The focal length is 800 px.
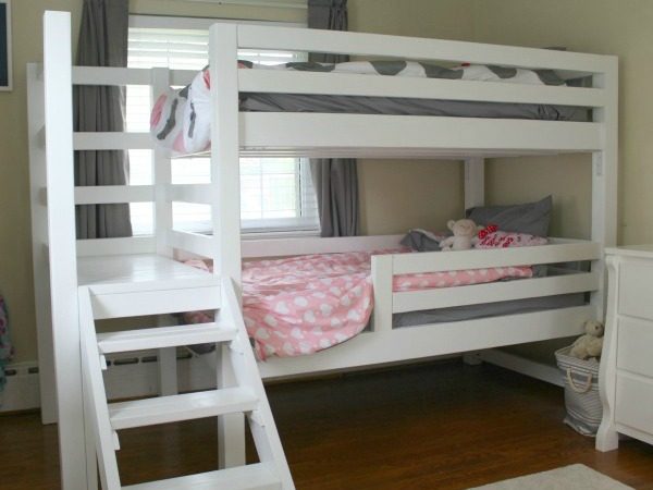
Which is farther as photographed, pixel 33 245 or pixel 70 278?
pixel 33 245

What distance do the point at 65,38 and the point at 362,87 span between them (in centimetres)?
97

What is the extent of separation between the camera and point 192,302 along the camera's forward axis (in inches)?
101

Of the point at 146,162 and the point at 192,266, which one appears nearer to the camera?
the point at 192,266

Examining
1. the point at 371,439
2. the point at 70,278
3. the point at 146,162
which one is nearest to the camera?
the point at 70,278

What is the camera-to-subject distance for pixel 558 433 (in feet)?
10.3

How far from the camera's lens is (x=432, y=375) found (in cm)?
411

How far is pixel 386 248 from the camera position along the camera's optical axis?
3.99 metres

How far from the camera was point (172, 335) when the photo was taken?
239 cm

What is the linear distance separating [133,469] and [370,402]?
3.94 ft

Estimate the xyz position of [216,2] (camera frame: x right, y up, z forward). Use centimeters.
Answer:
(-53, 116, 380)

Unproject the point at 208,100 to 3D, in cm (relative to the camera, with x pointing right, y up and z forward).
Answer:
(-38, 47, 259)

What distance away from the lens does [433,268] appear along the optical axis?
2.91 meters

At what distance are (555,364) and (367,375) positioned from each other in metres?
0.95

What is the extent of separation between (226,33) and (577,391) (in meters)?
1.90

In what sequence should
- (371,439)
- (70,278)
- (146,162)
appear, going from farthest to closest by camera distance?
(146,162) → (371,439) → (70,278)

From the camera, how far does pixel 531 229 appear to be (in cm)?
358

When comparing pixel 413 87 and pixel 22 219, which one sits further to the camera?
pixel 22 219

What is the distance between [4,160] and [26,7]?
0.67m

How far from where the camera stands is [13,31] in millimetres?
3457

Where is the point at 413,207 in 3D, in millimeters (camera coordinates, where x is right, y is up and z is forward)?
(466, 202, 4285)

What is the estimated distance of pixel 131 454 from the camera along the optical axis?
3.00 m

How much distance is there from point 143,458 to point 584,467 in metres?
1.59
